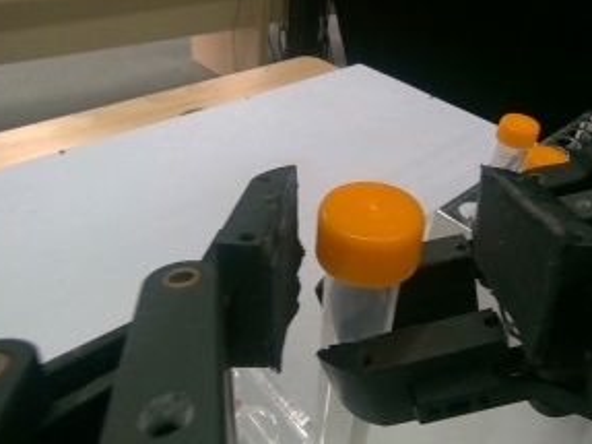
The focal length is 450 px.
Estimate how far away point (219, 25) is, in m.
1.689
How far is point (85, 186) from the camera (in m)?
0.359
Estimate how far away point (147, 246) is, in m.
0.313
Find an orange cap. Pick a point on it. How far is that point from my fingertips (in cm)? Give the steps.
Where the fingertips would meet: at (381, 204), depth ~ 11.2 cm
Orange cap: at (370, 232), depth ~ 8.5 cm
Ahead = object depth - fingertip depth = 8.5 - 11.2 = -2.7 cm
Right of the fingertips ~ -0.5 cm
Down from the fingertips ~ 0.5 cm
Straight-line distance = sqrt(ahead**2 + right**2 + down**2) = sqrt((-2.7)**2 + (-0.5)**2 + 0.5**2) = 2.8 cm
